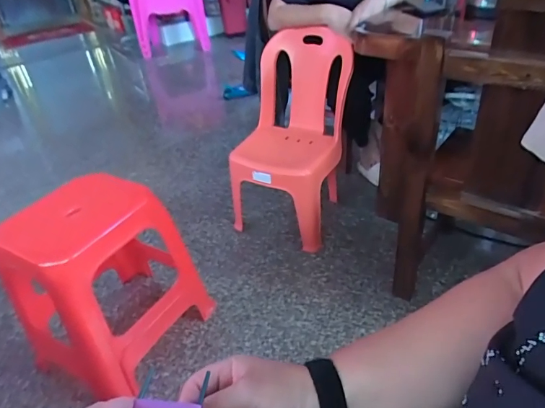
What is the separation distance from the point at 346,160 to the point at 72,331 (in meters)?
1.161

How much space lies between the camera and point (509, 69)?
752mm

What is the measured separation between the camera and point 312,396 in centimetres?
31.4

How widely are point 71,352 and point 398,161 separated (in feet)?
3.648

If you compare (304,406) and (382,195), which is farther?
(382,195)

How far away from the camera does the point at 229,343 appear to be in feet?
3.867

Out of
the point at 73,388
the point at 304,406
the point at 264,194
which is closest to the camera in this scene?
the point at 304,406

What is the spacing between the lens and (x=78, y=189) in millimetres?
991

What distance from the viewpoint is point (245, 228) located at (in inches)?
61.97

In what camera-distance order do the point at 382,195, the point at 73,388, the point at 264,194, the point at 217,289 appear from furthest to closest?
the point at 264,194
the point at 382,195
the point at 217,289
the point at 73,388

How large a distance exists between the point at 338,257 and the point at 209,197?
64.8cm

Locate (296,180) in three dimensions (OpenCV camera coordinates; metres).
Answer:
(0.076, -0.074, 1.320)

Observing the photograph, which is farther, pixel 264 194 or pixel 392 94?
pixel 264 194

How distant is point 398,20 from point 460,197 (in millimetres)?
674

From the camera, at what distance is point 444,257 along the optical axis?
4.595ft

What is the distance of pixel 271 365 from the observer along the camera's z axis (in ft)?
1.109

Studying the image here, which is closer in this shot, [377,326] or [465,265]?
[377,326]

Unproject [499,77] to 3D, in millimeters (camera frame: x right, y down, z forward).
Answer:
(427, -238, 771)

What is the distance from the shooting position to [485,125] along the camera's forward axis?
88.3 cm

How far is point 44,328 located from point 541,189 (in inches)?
47.59

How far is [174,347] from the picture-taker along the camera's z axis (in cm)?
118.6

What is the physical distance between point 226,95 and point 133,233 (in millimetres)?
1676

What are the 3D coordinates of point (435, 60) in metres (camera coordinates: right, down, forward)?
(0.322, -0.283, 0.813)
